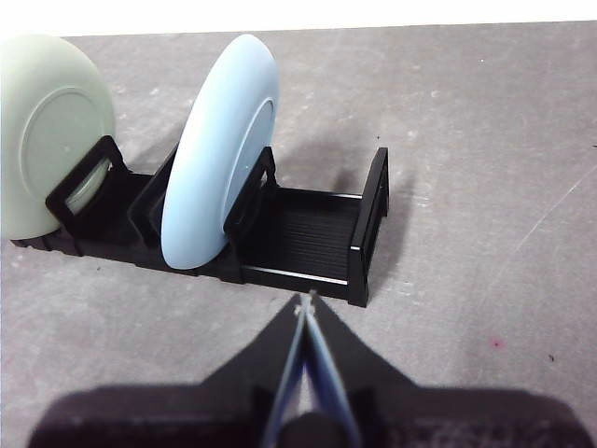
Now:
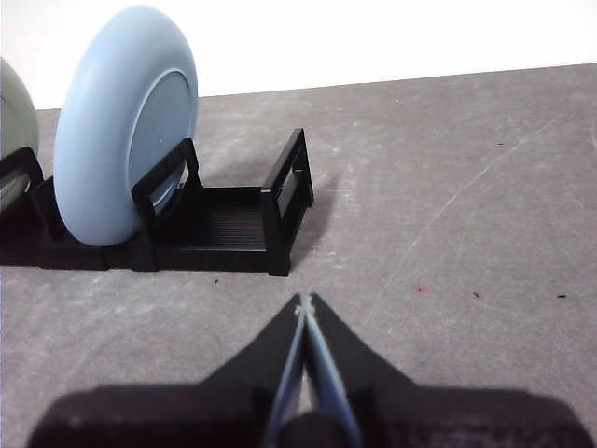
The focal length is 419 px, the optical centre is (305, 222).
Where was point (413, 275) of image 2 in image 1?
[490, 324]
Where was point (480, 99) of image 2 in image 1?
[579, 69]
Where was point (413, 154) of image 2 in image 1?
[497, 151]
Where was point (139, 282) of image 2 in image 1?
[229, 295]
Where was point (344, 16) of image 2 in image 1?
out of view
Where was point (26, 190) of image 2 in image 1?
[108, 173]
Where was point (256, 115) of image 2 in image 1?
[323, 68]
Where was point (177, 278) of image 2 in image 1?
[263, 295]
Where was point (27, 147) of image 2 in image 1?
[108, 135]
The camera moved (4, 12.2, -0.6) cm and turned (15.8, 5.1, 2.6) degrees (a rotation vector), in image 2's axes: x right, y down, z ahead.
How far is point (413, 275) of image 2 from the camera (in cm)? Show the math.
In image 1: (490, 324)
Lens distortion: small
Corrected for the turn = (490, 324) rotated by (-15.8, -5.1, -2.6) degrees = (472, 443)
Disparity in y = 443 − 275 = 168 px
Pixels from centre = 443 − 222 = 221 px
Depth = (focal length × move down − pixels from centre × move ahead) / disparity = (419 × 12.2 − 221 × (-0.6)) / 168 = (5111.8 − (-132.6)) / 168 = 5244.4 / 168 = 31.2 cm
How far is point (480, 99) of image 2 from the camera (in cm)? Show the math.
In image 1: (579, 69)
Lens distortion: small
Corrected for the turn = (579, 69) rotated by (-15.8, -5.1, -2.6) degrees = (510, 185)
Disparity in y = 185 − 99 = 86 px
Pixels from centre = 185 − 222 = -37 px
Depth = (focal length × move down − pixels from centre × move ahead) / disparity = (419 × 12.2 − (-37) × (-0.6)) / 86 = (5111.8 − 22.2) / 86 = 5089.6 / 86 = 59.2 cm
